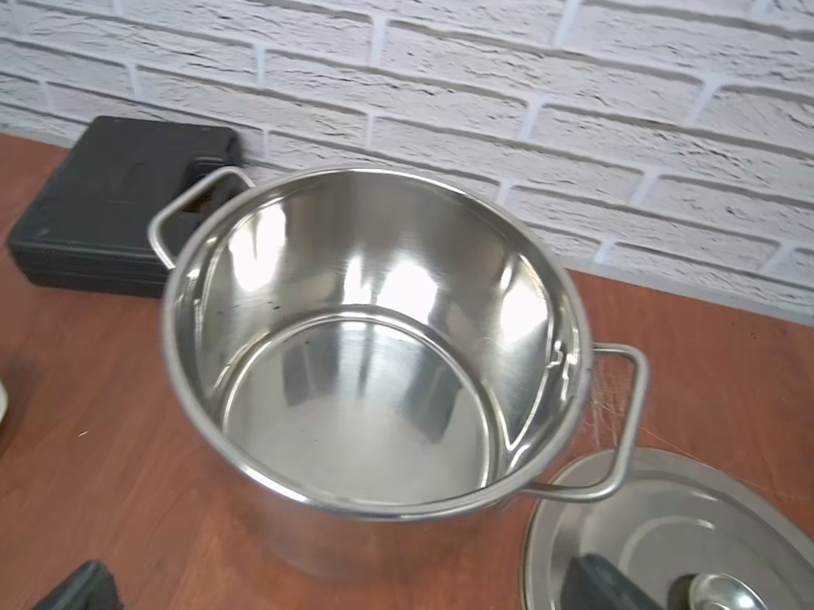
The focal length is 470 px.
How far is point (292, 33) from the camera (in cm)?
49.5
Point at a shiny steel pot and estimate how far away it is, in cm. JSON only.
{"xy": [378, 349], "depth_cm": 45.3}
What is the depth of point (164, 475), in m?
0.392
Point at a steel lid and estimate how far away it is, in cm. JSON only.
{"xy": [684, 528], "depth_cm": 38.6}
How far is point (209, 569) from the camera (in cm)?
35.2
